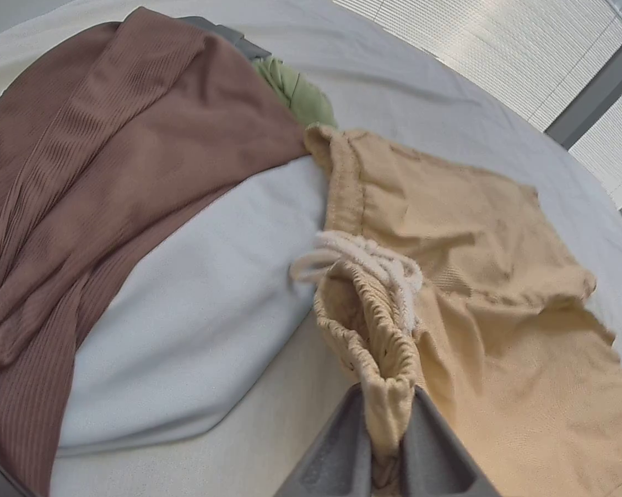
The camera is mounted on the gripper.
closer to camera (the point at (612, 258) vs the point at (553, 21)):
The point at (612, 258).
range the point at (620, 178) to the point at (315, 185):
73.8 in.
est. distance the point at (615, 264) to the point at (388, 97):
26.6 in.
